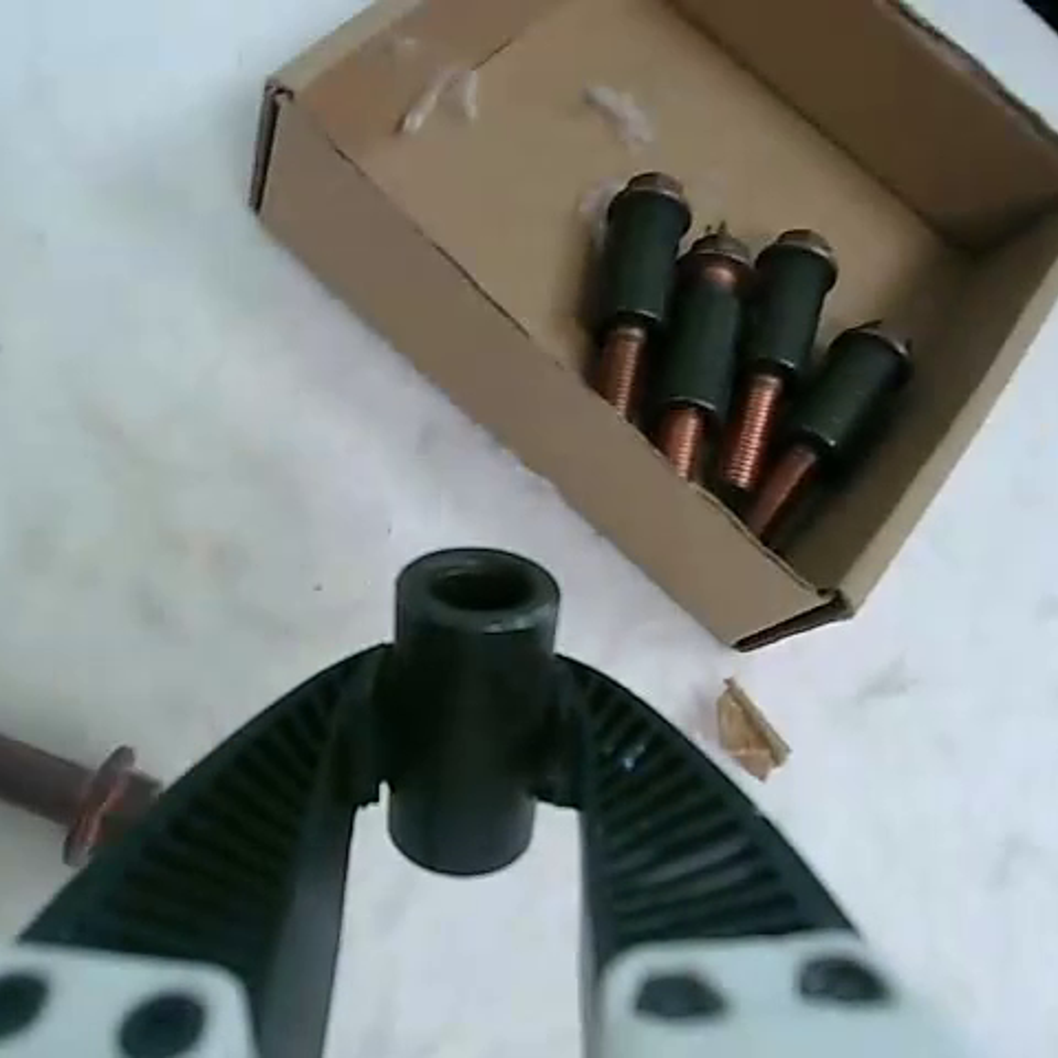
1. The black sleeve at <472, 706> less wide than 4.3 cm? Reply YES or NO.
YES.
2. Need to know how long the black sleeve at <472, 706> is before moving on. Give it in centimeters.
Looks like 4.3 cm.
3. Okay, the cardboard box at <499, 364> versus the black sleeve at <472, 706>: which one's closer to the camera?
It looks like the black sleeve is nearer.
